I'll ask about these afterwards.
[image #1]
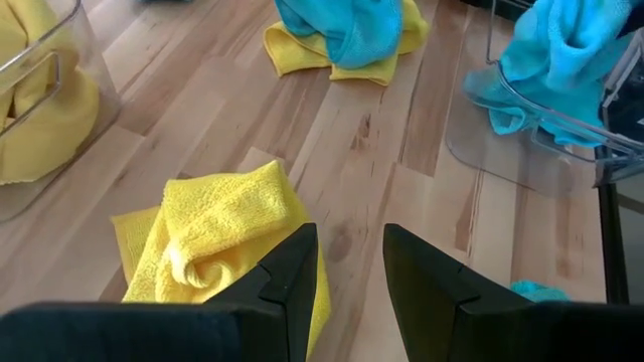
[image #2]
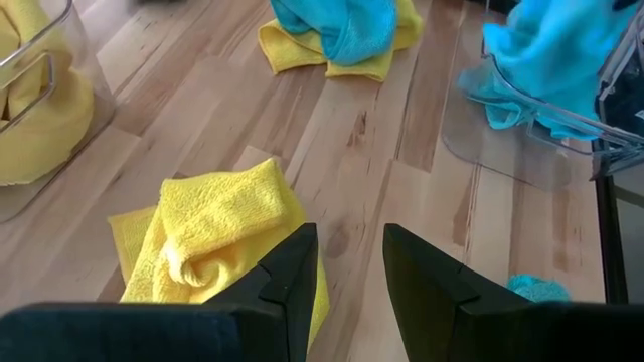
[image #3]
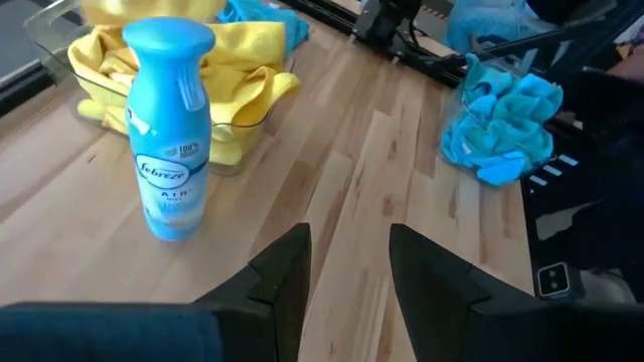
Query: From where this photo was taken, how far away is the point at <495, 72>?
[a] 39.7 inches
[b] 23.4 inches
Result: b
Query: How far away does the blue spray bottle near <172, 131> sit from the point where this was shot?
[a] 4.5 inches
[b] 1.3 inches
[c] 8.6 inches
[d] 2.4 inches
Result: c
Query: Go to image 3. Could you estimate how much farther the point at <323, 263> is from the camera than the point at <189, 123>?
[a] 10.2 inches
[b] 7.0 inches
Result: b
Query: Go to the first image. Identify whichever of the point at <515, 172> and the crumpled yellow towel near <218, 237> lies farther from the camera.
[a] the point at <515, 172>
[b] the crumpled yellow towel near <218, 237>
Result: a
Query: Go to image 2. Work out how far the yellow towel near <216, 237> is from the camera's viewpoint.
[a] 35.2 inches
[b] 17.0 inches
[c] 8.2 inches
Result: c
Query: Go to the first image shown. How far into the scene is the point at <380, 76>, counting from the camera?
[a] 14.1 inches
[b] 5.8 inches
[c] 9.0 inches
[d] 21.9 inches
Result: a
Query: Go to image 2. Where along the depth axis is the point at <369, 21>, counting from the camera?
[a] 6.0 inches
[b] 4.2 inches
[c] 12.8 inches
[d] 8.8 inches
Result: c
